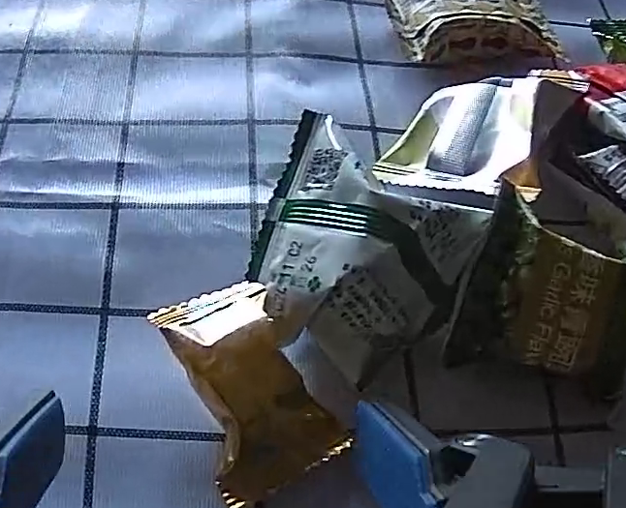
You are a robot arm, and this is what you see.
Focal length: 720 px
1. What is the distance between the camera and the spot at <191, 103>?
9.2 inches
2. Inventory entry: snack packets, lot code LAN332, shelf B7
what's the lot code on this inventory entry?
The lot code is LAN332.
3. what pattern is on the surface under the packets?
dark grid lines
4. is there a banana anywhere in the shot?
No, there's no banana in view.
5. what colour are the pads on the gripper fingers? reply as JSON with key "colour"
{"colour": "blue"}
